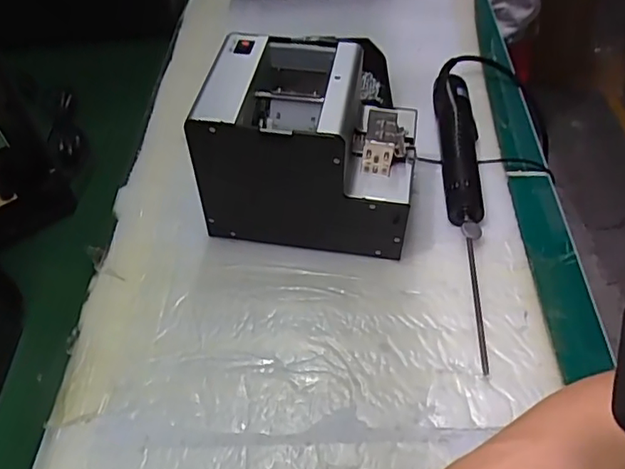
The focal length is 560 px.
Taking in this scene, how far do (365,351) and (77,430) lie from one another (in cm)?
22.6

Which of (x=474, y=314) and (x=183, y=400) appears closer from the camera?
(x=183, y=400)

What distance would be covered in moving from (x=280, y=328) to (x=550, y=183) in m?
0.326

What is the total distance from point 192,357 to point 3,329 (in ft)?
0.516

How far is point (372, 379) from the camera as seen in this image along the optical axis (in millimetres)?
436

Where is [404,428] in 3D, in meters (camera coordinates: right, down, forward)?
(0.067, 0.141, 0.413)

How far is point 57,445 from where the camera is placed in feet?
1.342

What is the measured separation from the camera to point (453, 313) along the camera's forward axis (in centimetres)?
47.3

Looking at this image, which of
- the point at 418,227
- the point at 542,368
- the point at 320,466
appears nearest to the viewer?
the point at 320,466

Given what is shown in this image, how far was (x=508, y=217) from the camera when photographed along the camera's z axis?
21.39 inches

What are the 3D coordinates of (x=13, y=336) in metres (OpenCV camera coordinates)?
(-0.248, 0.085, 0.464)

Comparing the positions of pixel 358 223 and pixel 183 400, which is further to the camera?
pixel 358 223

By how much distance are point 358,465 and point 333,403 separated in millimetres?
48

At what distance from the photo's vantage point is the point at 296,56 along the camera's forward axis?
49.5cm

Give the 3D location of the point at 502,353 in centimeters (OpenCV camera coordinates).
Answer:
(15.1, 9.4, 44.8)

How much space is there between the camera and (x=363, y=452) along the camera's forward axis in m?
0.402

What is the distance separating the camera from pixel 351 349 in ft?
1.489

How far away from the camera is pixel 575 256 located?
523 mm

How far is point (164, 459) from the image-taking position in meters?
0.401

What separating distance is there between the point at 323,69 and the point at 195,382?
0.947 ft

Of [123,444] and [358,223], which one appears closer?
[123,444]

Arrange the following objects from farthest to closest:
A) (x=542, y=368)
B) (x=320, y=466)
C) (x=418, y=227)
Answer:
(x=418, y=227)
(x=542, y=368)
(x=320, y=466)

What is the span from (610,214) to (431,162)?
1190mm
